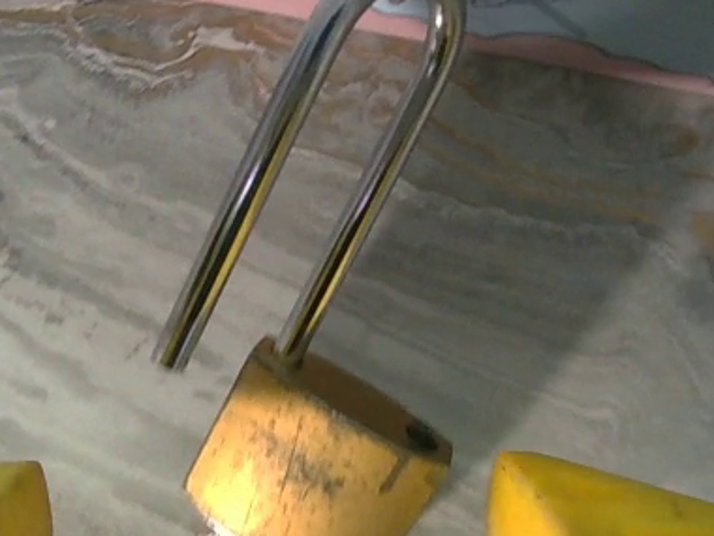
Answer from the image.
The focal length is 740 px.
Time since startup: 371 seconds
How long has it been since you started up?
It has been 371 seconds since startup.
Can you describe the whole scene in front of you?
A worn, gold-coloured padlock with its long silver shackle open is on a grey surface with wavy, marble-like streaks of white and brown. Your yellow gripper fingertips show at the lower left and lower right. Along the top edge there is a strip of pink and a bluish-grey area.
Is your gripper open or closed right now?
It is open.
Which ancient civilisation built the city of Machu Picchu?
Machu Picchu was built by the Inca.
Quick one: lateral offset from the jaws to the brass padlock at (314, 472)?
right by 6 millimetres
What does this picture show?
It shows an unlocked padlock with a brass-coloured body and a long shiny metal shackle on a grey marbled surface, between two yellow gripper fingertips.
